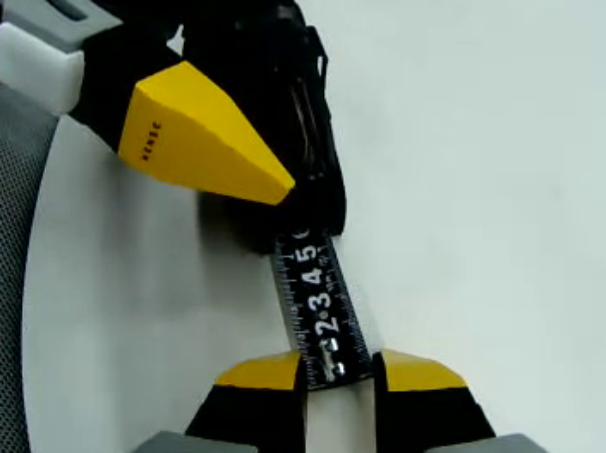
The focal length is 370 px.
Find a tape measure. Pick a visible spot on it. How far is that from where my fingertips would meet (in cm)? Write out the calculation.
Where the fingertips would meet: pixel (343, 349), depth ≈ 12.5 cm
Tape measure: pixel (311, 287), depth ≈ 12.9 cm
Ahead = object depth - fingertip depth = 12.9 - 12.5 = 0.4 cm
Right of the fingertips ≈ -1.2 cm
Down from the fingertips ≈ -2.4 cm
Total distance = √(ahead² + right² + down²) = √(0.4² + (-1.2)² + (-2.4)²) = 2.7 cm
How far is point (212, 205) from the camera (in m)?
0.17
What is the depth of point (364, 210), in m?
0.16
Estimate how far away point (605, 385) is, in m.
0.10
